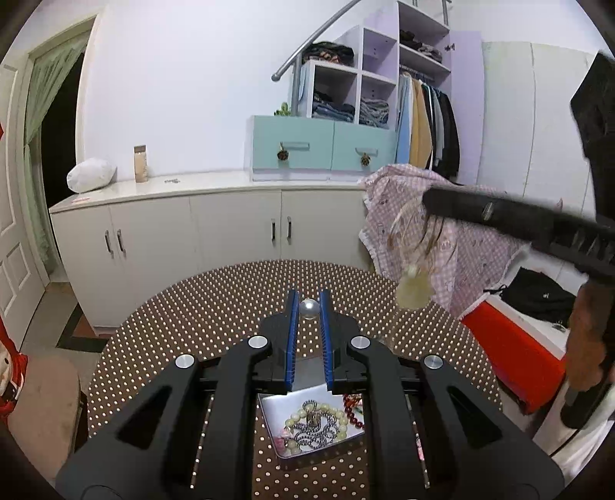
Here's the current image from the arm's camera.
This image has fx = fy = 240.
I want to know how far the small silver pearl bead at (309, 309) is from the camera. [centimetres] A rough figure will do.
12 centimetres.

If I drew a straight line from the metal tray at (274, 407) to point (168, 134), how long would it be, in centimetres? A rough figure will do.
136 centimetres.

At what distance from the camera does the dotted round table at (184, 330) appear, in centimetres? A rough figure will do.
29 centimetres.

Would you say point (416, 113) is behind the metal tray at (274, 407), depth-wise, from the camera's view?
Yes.

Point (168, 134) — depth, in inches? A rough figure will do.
42 inches.

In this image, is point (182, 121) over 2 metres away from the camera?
No.

